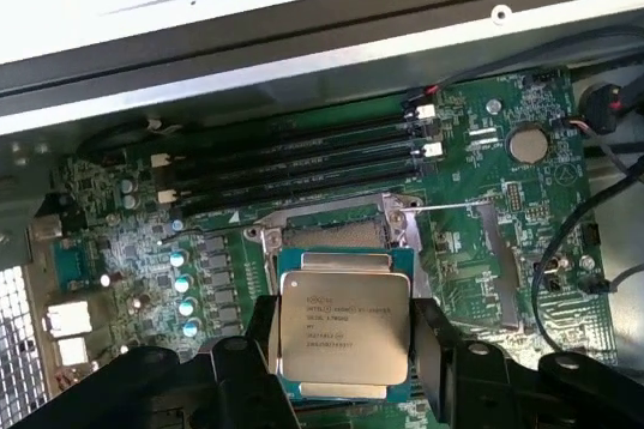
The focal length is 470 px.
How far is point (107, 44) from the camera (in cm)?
12.2
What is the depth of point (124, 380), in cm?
9.0
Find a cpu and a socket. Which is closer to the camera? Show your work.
Cpu: pixel (342, 325), depth ≈ 14.1 cm
Socket: pixel (335, 234), depth ≈ 26.8 cm
Compare the depths: 14.1 < 26.8
Closer: cpu
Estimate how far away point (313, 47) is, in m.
0.120
